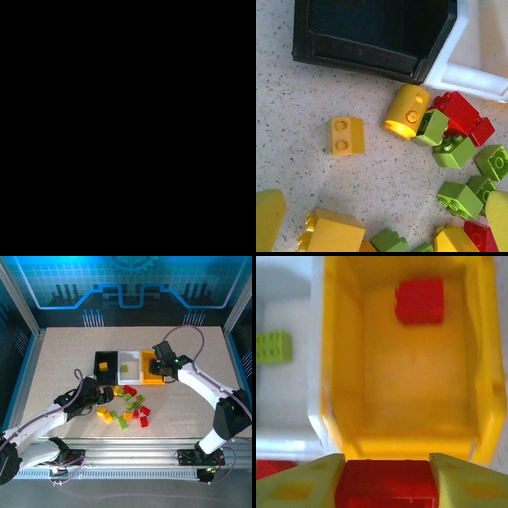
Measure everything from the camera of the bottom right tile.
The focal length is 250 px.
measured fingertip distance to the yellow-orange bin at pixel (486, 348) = 105 mm
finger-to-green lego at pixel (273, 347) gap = 206 mm
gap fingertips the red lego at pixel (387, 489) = 19 mm
